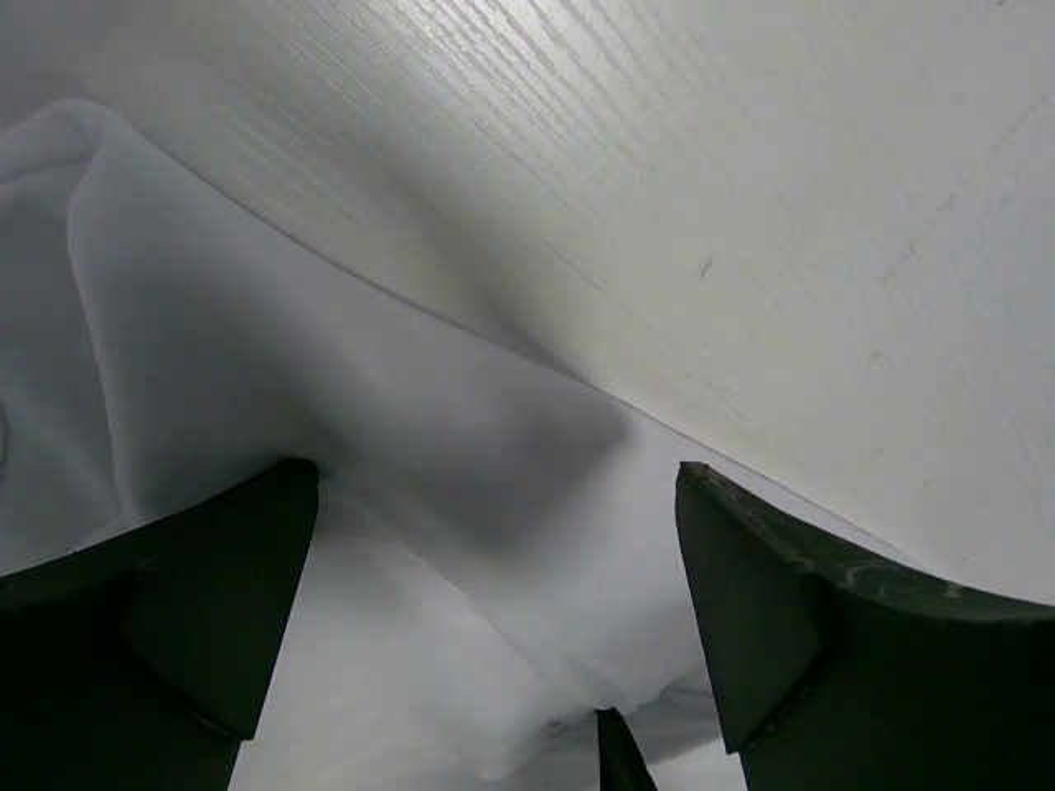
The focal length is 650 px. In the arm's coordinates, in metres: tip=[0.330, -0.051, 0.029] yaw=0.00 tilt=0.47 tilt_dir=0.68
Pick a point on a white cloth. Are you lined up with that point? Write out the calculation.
White cloth: pixel (497, 575)
Where the gripper would land: (472, 438)
Error right in the image: about 0.006 m
Error up in the image: about -0.053 m
Image right, in the arm's axes = (cos(yaw), sin(yaw)) = (cos(0.00), sin(0.00)) = (1.000, 0.000)
Image up, in the arm's axes = (-sin(yaw), cos(yaw)) = (0.000, 1.000)
Move = error right * image right + error up * image up = 0.006 * (1.000, 0.000) + (-0.053) * (0.000, 1.000) = (0.006, -0.053) m
Goal = tip + move = (0.330, -0.051) + (0.006, -0.053) = (0.336, -0.104) m
Length of the move = sqrt(0.006^2 + (-0.053)^2) = 0.053 m
Lined up (within 0.02 m)? 0.053 >= 0.02, so no
